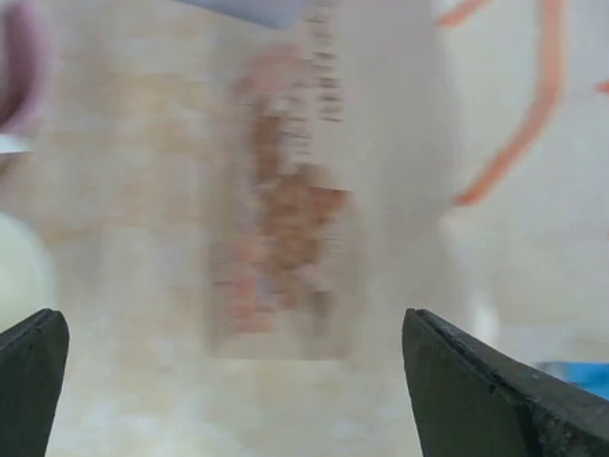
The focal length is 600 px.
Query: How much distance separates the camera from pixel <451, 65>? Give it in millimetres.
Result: Looks like 254 mm.
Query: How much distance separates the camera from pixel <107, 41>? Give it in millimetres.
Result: Looks like 458 mm.
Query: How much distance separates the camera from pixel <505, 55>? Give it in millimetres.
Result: Looks like 262 mm.
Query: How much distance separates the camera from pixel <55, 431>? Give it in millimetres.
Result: Looks like 388 mm.
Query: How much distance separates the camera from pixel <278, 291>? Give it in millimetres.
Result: Looks like 365 mm.
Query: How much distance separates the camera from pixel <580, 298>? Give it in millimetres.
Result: Looks like 269 mm.
